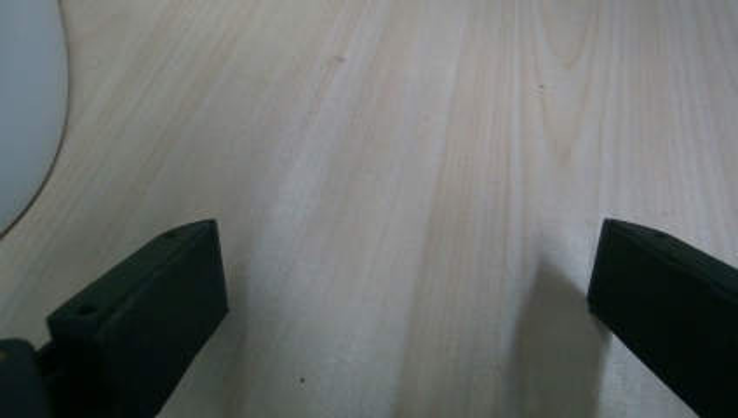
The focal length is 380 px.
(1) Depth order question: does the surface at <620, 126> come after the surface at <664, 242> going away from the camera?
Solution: yes
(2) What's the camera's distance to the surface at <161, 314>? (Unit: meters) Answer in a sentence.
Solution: The camera is separated from the surface at <161, 314> by 0.064 m.
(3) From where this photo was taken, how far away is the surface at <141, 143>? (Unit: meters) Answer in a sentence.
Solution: As far as I can tell, the surface at <141, 143> is 0.118 m from the camera.
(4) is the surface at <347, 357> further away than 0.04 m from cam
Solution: yes
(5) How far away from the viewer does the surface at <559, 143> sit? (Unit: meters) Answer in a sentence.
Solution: The camera sees the surface at <559, 143> at a depth of 0.119 m.
